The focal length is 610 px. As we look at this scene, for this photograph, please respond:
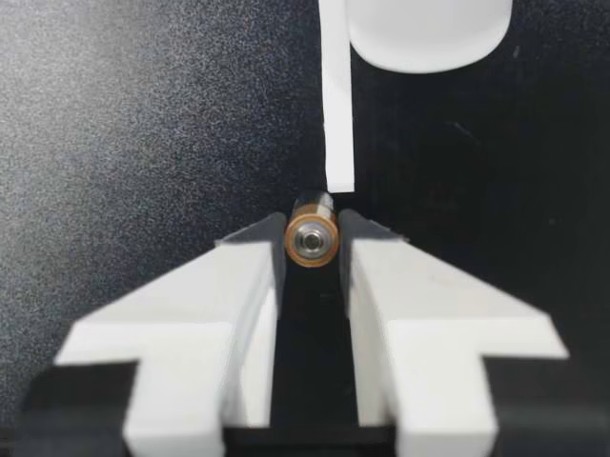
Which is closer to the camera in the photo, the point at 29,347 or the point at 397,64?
the point at 397,64

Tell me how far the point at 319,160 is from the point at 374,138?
0.018m

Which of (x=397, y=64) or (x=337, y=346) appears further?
(x=337, y=346)

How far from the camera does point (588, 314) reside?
0.653ft

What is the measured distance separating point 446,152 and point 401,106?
0.067 ft

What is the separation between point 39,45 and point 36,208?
5.2 centimetres

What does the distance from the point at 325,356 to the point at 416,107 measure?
8.7cm

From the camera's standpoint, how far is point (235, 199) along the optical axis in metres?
0.196

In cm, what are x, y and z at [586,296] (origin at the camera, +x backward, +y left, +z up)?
(-19.8, -9.3, -1.9)

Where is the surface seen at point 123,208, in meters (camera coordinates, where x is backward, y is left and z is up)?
(-0.199, 0.058, 0.009)

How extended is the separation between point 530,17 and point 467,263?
7.7 cm

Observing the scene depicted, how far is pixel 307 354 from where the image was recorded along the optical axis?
20.6cm

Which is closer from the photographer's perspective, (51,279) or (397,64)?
(397,64)

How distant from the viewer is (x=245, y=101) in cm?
19.0

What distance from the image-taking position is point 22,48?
19.0cm

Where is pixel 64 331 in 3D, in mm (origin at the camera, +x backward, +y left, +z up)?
(-209, 82, -33)

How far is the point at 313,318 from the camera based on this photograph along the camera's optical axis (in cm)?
20.3

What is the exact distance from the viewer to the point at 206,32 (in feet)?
0.611

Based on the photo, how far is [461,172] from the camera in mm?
191

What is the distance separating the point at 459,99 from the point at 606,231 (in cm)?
6.4

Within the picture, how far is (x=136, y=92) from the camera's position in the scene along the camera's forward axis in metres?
0.191
